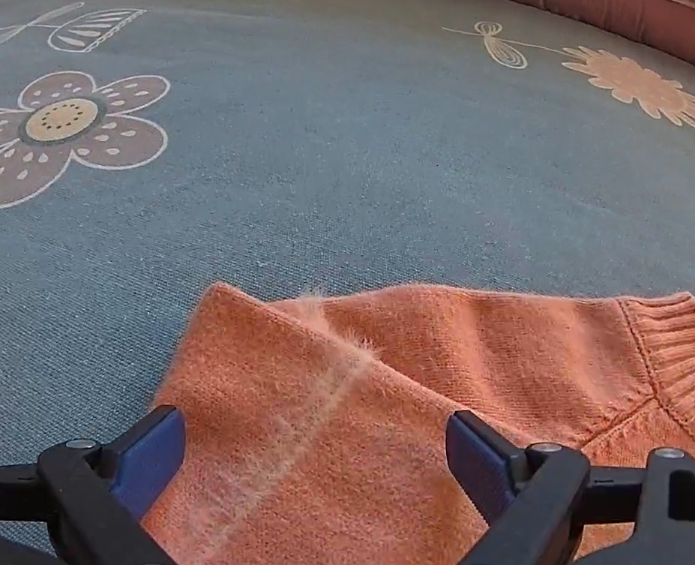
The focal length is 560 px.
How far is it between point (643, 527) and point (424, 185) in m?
0.234

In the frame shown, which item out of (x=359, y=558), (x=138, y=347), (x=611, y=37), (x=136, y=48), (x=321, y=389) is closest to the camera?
(x=359, y=558)

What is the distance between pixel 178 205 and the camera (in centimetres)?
26.1

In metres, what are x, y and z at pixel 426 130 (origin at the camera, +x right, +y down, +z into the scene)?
(0.048, -0.091, 0.327)

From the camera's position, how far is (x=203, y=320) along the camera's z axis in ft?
0.604

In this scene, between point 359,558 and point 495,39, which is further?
point 495,39

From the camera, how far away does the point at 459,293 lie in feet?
0.705

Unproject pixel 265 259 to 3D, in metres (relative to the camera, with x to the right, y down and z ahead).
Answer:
(-0.035, -0.010, 0.235)

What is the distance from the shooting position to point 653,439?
178 millimetres

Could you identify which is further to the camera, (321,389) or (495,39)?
(495,39)

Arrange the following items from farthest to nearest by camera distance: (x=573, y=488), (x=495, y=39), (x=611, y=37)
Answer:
1. (x=611, y=37)
2. (x=495, y=39)
3. (x=573, y=488)

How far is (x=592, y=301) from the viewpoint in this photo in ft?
0.732

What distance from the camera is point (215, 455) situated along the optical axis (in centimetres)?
15.3

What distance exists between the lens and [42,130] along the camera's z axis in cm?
31.1

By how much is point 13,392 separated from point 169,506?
0.084 metres

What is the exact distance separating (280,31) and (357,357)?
1.196 ft

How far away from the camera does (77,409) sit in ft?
0.569

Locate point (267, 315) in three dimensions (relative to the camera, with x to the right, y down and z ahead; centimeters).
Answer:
(-2.7, 1.1, 18.6)

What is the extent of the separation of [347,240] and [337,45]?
24.8cm

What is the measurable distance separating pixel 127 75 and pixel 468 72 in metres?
0.257

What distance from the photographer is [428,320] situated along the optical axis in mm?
202

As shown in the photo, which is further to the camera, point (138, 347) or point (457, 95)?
point (457, 95)
